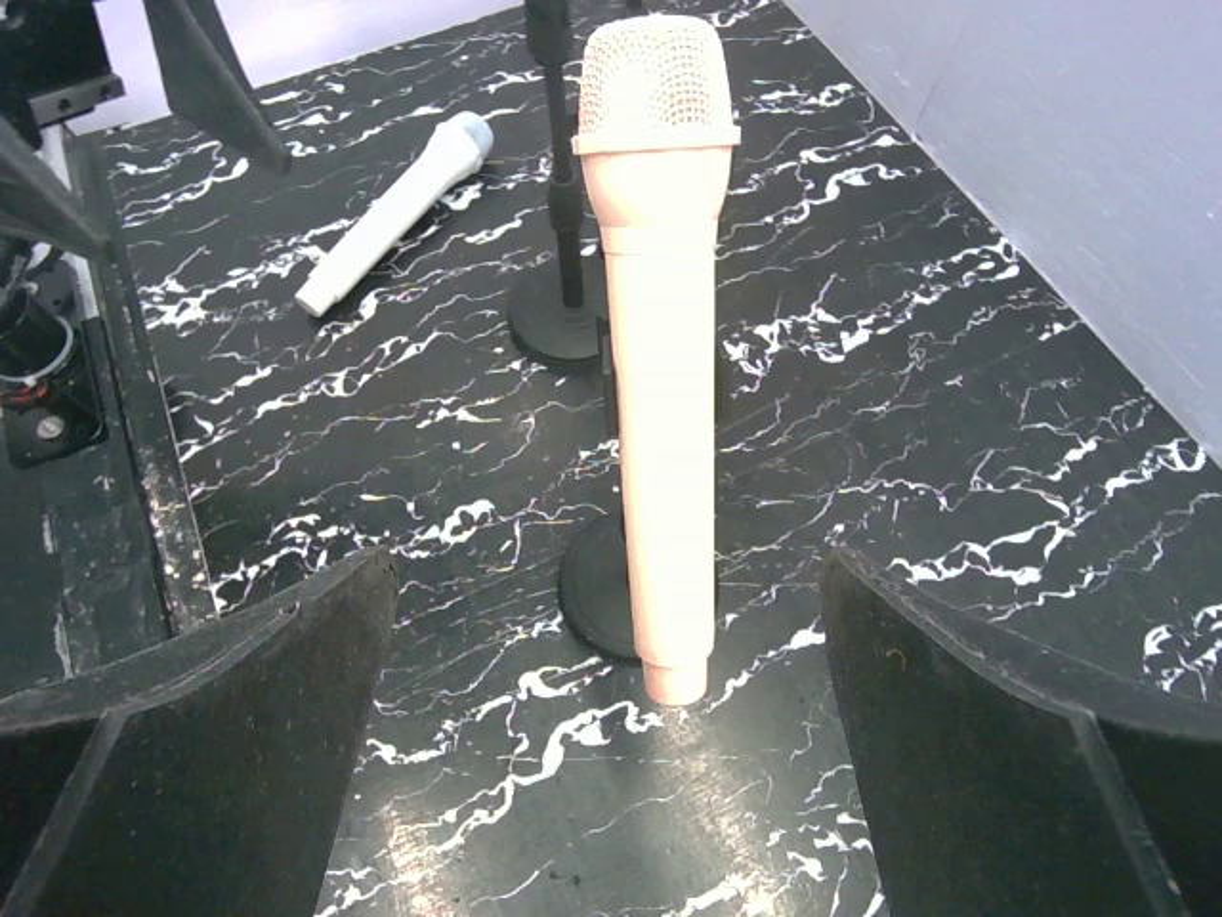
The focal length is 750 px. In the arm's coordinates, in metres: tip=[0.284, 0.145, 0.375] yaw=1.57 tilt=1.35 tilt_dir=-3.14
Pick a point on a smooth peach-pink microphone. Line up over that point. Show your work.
Smooth peach-pink microphone: pixel (655, 138)
Spot straight below the gripper: (610, 769)
Offset right in the picture ~ 0.013 m
Offset up in the picture ~ 0.122 m
Picture right, in the arm's axes = (cos(yaw), sin(yaw)) = (cos(1.57), sin(1.57)) = (0.001, 1.000)
Picture up, in the arm's axes = (-sin(yaw), cos(yaw)) = (-1.000, 0.001)
Move = offset right * picture right + offset up * picture up = 0.013 * (0.001, 1.000) + 0.122 * (-1.000, 0.001) = (-0.122, 0.013) m
Target = tip + move = (0.284, 0.145) + (-0.122, 0.013) = (0.162, 0.158) m
Length of the move = sqrt((-0.122)**2 + 0.013**2) = 0.123 m
Lined up to begin with (within 0.02 m)? 0.123 >= 0.02, so no
